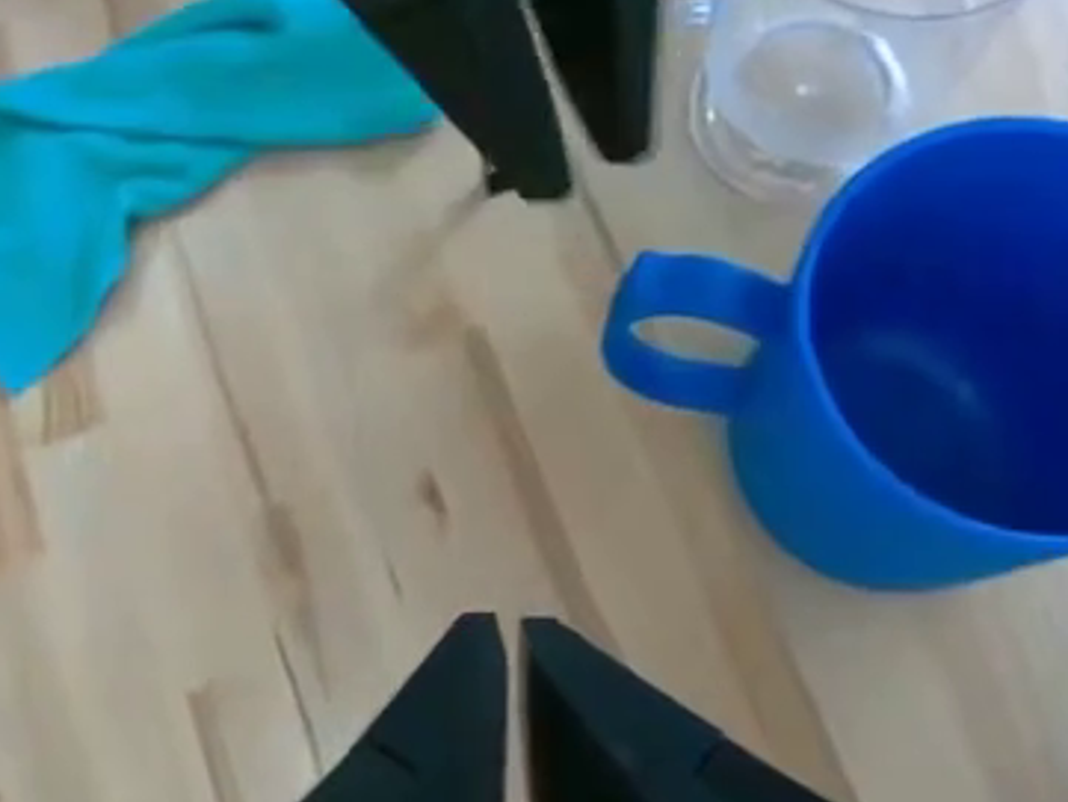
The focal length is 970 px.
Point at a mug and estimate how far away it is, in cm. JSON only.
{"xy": [1022, 347], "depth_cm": 23.1}
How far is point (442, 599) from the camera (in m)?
0.411
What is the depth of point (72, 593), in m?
0.425
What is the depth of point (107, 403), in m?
0.445
